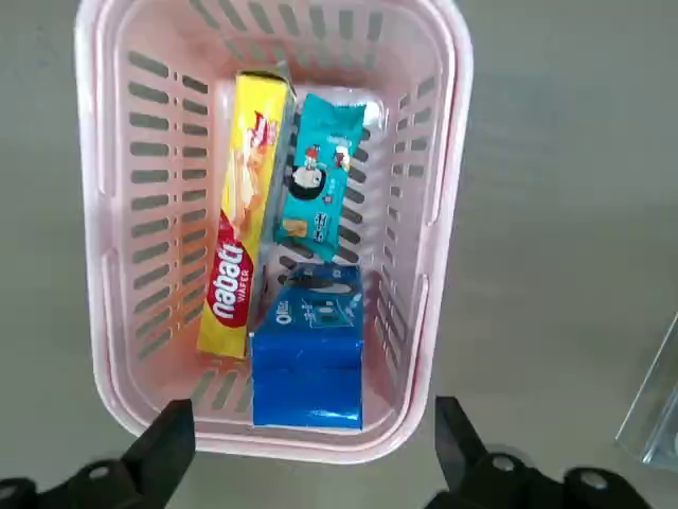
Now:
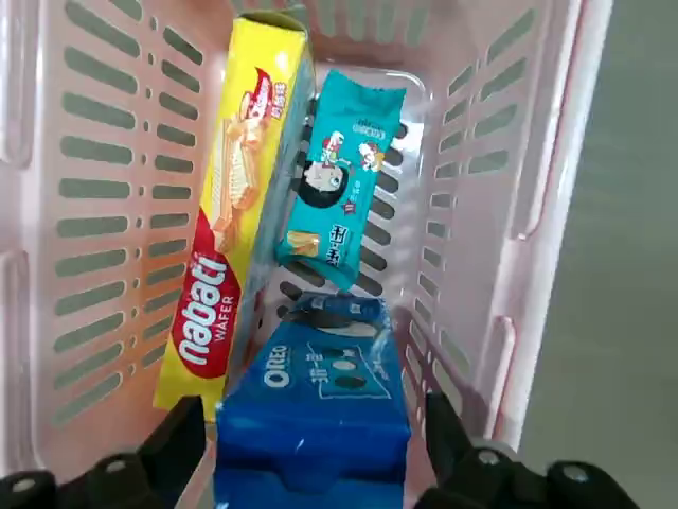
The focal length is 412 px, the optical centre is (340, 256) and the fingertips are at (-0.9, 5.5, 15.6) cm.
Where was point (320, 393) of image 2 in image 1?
[310, 326]
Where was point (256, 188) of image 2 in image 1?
[260, 194]
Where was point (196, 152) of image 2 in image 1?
[208, 161]
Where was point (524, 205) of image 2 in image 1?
[430, 204]
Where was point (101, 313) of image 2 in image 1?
[157, 287]
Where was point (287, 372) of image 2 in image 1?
[290, 315]
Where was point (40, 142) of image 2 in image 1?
[120, 179]
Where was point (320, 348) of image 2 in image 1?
[310, 301]
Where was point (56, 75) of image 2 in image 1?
[126, 134]
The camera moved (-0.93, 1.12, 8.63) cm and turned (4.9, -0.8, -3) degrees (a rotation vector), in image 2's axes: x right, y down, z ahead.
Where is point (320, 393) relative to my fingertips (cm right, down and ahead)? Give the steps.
Same point in image 1: (310, 326)
Lens distortion: small
With the camera's turn undone = (310, 326) rotated by (-4.9, 0.8, 3) degrees = (311, 361)
Disparity in y = 361 − 393 = -32 px
Pixels from centre = 361 − 256 = 105 px
Depth = (focal length × move down − pixels from centre × move ahead) ÷ disparity = (412 × 1.12 − 105 × 8.63) ÷ (-32) = (461.44 − 906.15) ÷ (-32) = -444.71 ÷ (-32) = 13.9 cm
Right of the camera = (x − centre x) × depth ÷ focal length = (320 − 340) × 13.9 ÷ 412 = -0.7 cm
Down from the camera = (y − centre y) × depth ÷ focal length = (393 − 256) × 13.9 ÷ 412 = 4.6 cm
From the fingertips = (right, down, depth) − fingertips = (-0.7, 4.6, 13.9) − (-0.9, 5.5, 15.6) = (0.2, -0.9, -1.7) cm
Between the fingers? yes
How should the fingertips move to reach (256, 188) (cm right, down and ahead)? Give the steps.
Same point in image 1: (260, 194)
Lens distortion: small
With the camera's turn undone = (260, 194) rotated by (-4.9, 0.8, 3) degrees = (269, 226)
Disparity in y = 226 − 188 = 38 px
Pixels from centre = 226 − 256 = -30 px
Depth = (focal length × move down − pixels from centre × move ahead) ÷ disparity = (412 × 1.12 − (-30) × 8.63) ÷ 38 = (461.44 − (-258.9)) ÷ 38 = 720.34 ÷ 38 = 19.0 cm
Right of the camera = (x − centre x) × depth ÷ focal length = (256 − 340) × 19.0 ÷ 412 = -3.9 cm
Down from the camera = (y − centre y) × depth ÷ focal length = (188 − 256) × 19.0 ÷ 412 = -3.1 cm
From the fingertips = (right, down, depth) − fingertips = (-3.9, -3.1, 19.0) − (-0.9, 5.5, 15.6) = (-3.0, -8.6, 3.4) cm
Between the fingers? no
